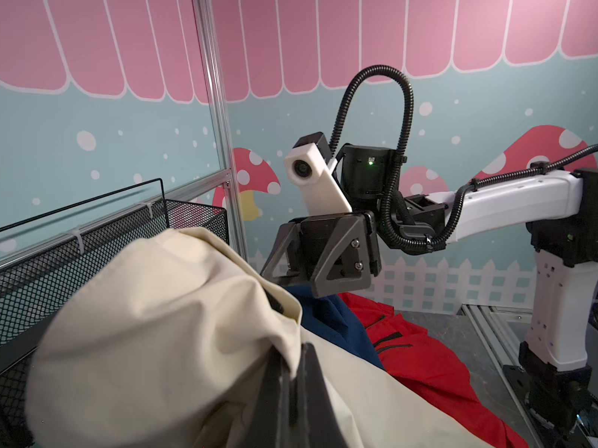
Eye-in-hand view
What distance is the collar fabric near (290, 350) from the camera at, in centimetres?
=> Around 7.7 centimetres
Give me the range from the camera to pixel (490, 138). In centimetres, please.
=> Around 64.2 centimetres
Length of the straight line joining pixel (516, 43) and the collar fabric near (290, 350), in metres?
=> Around 0.810 metres
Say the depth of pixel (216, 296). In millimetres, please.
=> Around 79 millimetres
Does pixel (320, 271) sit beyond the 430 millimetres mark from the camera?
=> No
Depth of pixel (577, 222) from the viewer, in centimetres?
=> Around 35.5 centimetres
